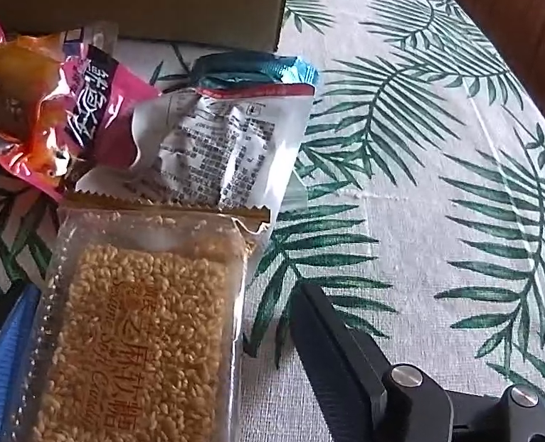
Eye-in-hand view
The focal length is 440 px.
sensor-to-point at <250, 43> distance: 21 cm
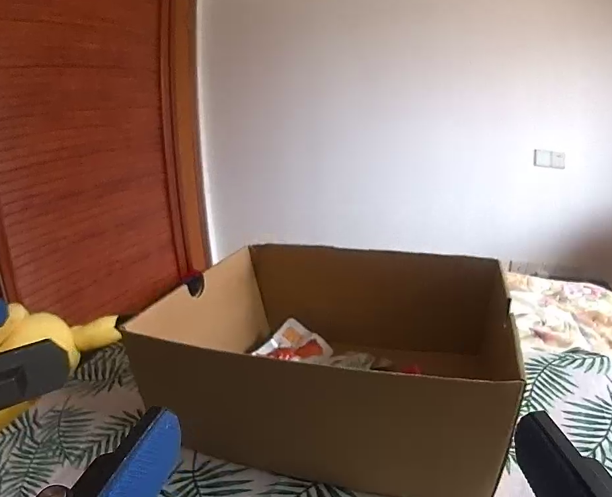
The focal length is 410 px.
sensor-to-point at <531, 47> distance: 161 cm
